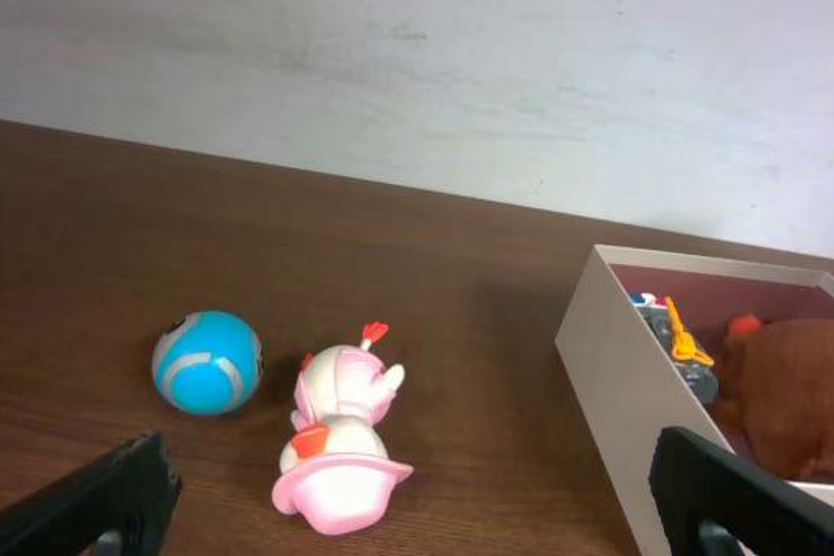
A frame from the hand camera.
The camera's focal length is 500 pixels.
Moving the brown plush over to the pink-and-white toy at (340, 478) requires a horizontal shift in the frame to the left.
If the brown plush were picked up and set down at the blue ball, it would have traveled across the image to the left.
Sliding the pink-and-white toy over to the brown plush would move it in the image in this vertical direction: up.
